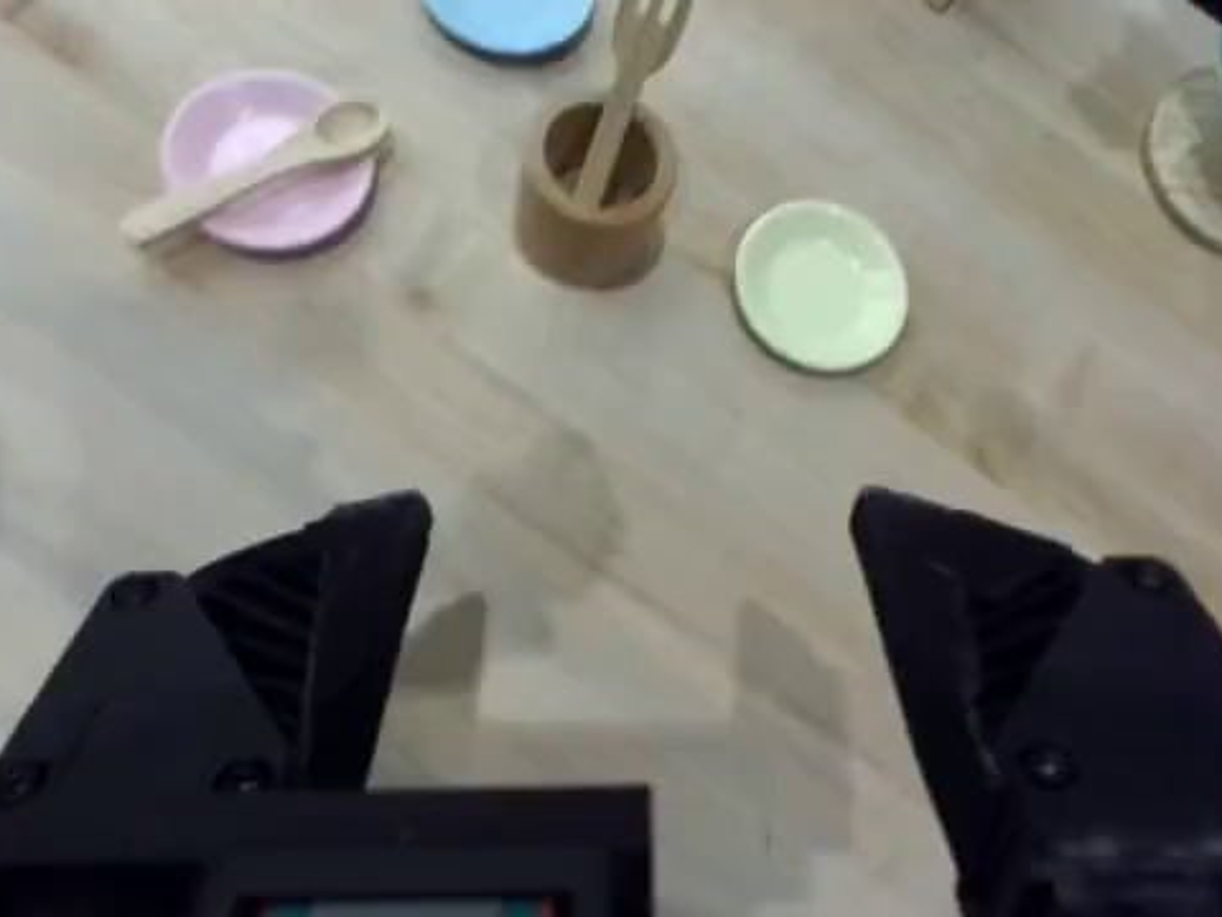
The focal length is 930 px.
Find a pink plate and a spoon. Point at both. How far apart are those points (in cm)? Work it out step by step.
Pink plate: at (248, 110), depth ≈ 37.7 cm
Spoon: at (337, 138), depth ≈ 37.3 cm
Offset in the image plane ≈ 4.0 cm
Depth offset = 37.7 - 37.3 = 0.4 cm
Distance = sqrt(offset in the image plane^2 + depth offset^2) = sqrt(4.0^2 + 0.4^2) = 4.0 cm
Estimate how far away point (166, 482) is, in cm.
34.0
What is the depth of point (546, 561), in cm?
36.1
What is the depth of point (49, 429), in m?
0.337
